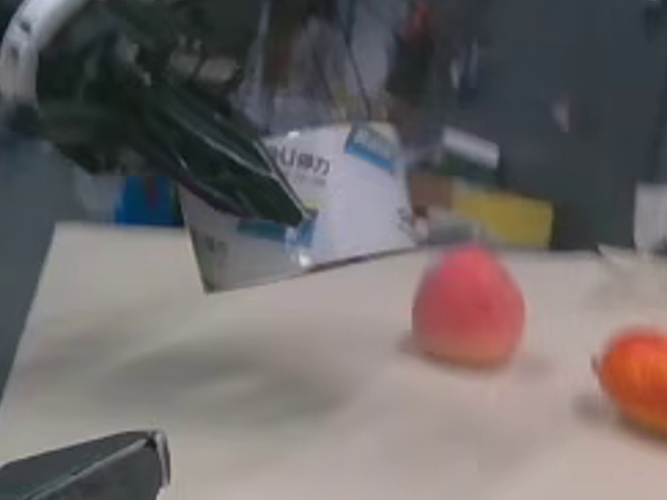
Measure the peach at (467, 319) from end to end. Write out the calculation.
True span: about 5.7 cm
Endpoints: (467, 245), (467, 364)
Span in pixels = 364 - 245 = 119 px
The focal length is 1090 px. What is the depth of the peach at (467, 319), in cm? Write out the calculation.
Distance from the camera = focal length * true span / span in pixels = 1090 * 5.7 / 119 = 52.2 cm
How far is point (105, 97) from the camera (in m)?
0.37
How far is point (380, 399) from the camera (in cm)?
47.0
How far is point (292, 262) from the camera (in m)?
0.39
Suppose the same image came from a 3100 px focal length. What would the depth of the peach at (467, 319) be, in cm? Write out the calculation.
Distance from the camera = focal length * true span / span in pixels = 3100 * 5.7 / 119 = 148.5 cm
